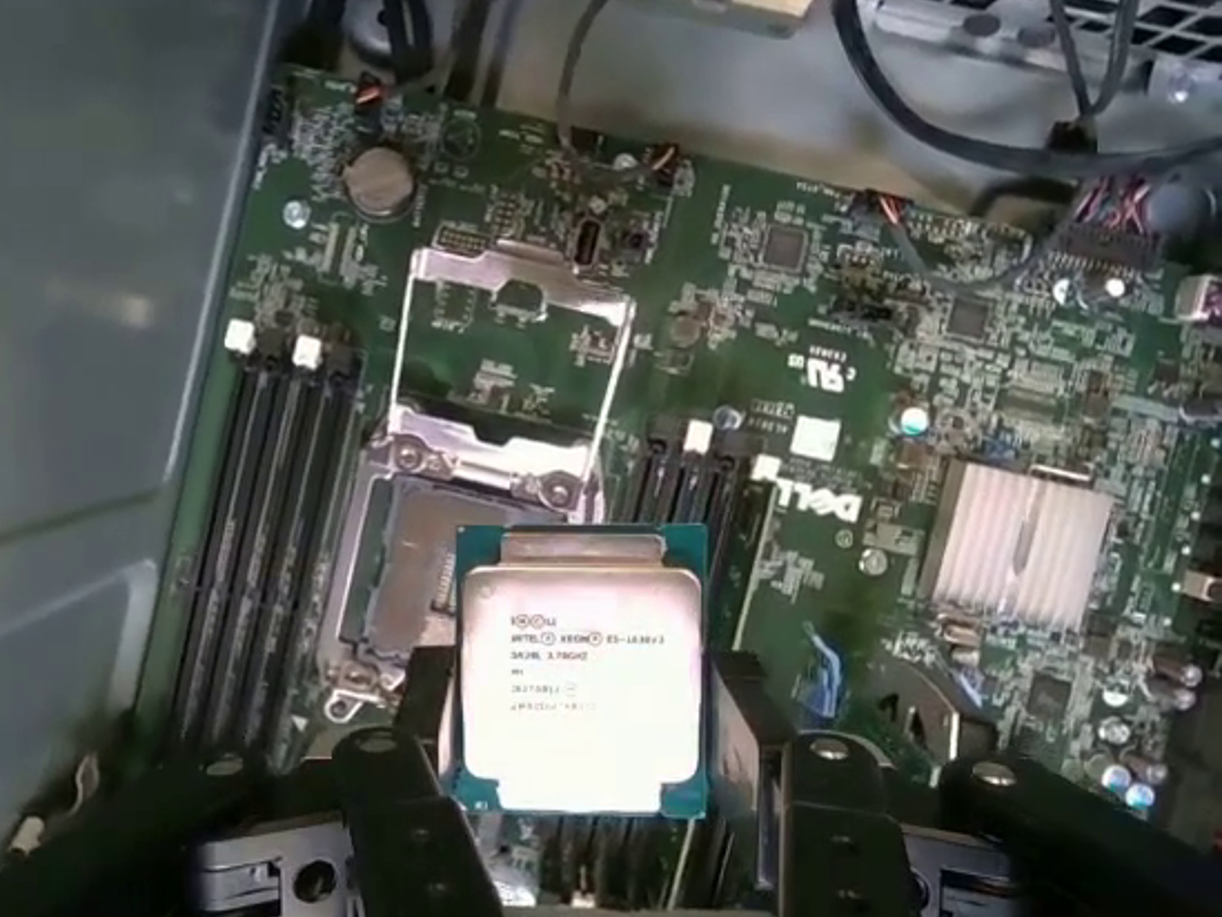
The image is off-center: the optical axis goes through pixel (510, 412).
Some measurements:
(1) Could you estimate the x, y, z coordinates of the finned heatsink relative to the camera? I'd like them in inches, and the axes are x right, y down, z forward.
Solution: (5.7, 1.4, 9.9)
